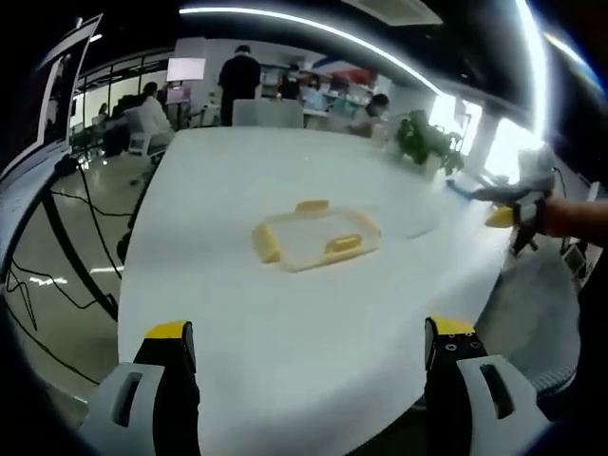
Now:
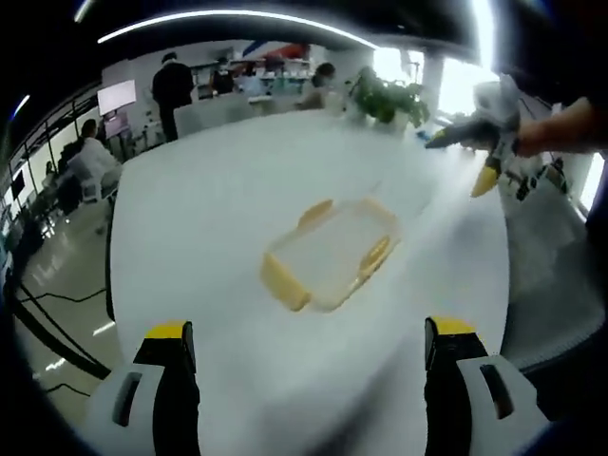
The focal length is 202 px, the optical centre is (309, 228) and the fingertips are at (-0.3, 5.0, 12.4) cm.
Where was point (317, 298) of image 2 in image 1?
[285, 261]
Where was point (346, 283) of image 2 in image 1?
[311, 258]
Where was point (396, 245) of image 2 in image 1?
[370, 251]
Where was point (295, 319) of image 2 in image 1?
[262, 270]
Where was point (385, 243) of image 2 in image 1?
[354, 240]
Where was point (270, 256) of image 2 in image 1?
[264, 224]
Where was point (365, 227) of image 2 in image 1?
[347, 228]
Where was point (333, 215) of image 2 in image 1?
[329, 214]
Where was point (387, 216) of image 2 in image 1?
[373, 229]
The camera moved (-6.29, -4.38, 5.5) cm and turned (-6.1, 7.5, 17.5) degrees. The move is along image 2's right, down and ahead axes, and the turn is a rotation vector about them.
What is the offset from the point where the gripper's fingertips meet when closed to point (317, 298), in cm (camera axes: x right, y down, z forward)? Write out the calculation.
Same point in image 1: (285, 261)
Lens distortion: small
Corrected for the turn = (285, 261) rotated by (6.1, -7.5, -17.5) degrees = (266, 250)
Shift in x = 266 - 317 = -51 px
Pixels from centre = 266 - 309 = -43 px
Depth = (focal length * move right - pixels from centre * move ahead) / shift = (202 * (-6.29) - (-43) * 5.5) / (-51) = (-1270.58 - (-236.5)) / (-51) = -1034.08 / (-51) = 20.3 cm
Right of the camera: about 0.9 cm
Down from the camera: about 7.4 cm
From the fingertips = (right, down, depth) - fingertips = (0.9, 7.4, 20.3) - (-0.3, 5.0, 12.4) = (1.2, 2.4, 7.9) cm
Between the fingers? no
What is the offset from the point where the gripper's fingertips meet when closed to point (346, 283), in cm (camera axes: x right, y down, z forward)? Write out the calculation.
Same point in image 1: (311, 258)
Lens distortion: small
Corrected for the turn = (311, 258) rotated by (6.1, -7.5, -17.5) degrees = (291, 239)
Shift in x = 291 - 346 = -55 px
Pixels from centre = 291 - 309 = -18 px
Depth = (focal length * move right - pixels from centre * move ahead) / shift = (202 * (-6.29) - (-18) * 5.5) / (-55) = (-1270.58 - (-99)) / (-55) = -1171.58 / (-55) = 21.3 cm
Right of the camera: about 4.0 cm
Down from the camera: about 6.0 cm
From the fingertips = (right, down, depth) - fingertips = (4.0, 6.0, 21.3) - (-0.3, 5.0, 12.4) = (4.3, 1.0, 8.9) cm
Between the fingers? no
